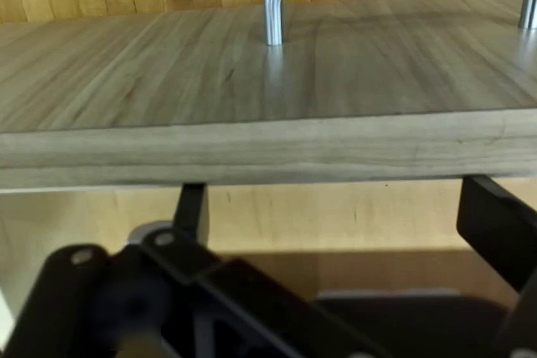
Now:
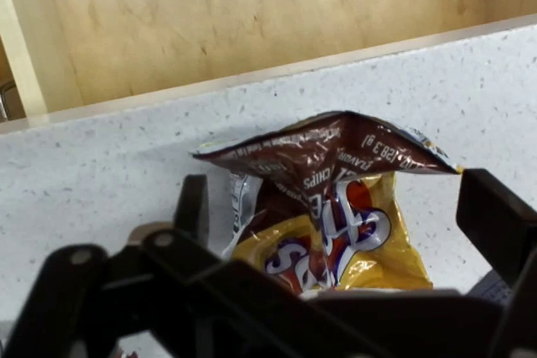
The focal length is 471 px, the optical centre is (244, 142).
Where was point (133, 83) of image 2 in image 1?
hidden
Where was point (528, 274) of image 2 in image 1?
on the gripper
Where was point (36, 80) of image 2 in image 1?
out of view
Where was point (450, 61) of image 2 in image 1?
out of view
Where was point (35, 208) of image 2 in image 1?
out of view
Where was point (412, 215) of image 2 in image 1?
out of view
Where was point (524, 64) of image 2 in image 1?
out of view
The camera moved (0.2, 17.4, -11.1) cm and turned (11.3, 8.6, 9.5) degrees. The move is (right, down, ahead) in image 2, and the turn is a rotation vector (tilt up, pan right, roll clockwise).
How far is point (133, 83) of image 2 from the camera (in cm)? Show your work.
In image 1: hidden, so can't triangulate
Depth by eye: about 38.1 cm
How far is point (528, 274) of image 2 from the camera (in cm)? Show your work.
In image 1: it moves with the camera, so can't triangulate
Depth by eye: about 9.4 cm
